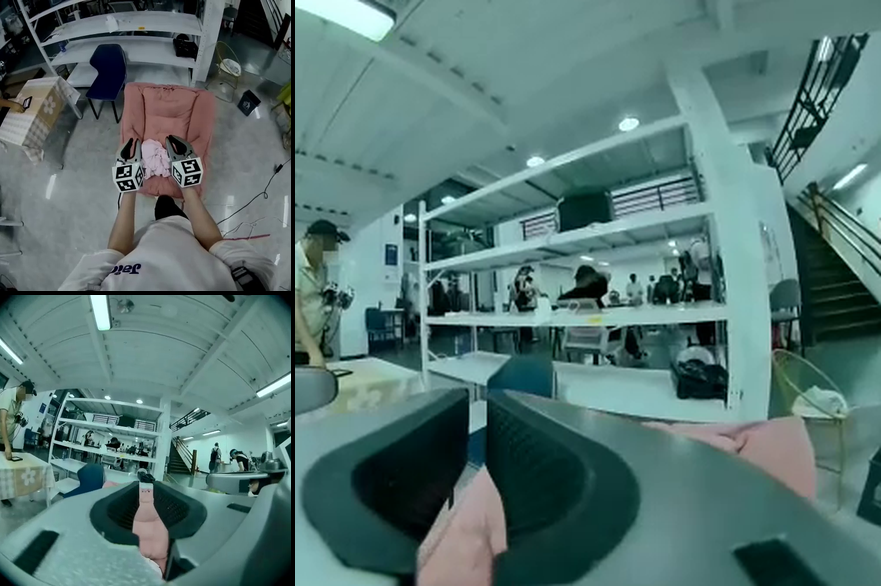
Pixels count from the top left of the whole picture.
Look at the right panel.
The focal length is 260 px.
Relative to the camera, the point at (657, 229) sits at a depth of 4.4 feet.
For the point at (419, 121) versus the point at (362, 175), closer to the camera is the point at (419, 121).
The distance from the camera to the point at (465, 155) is 7.6 feet.
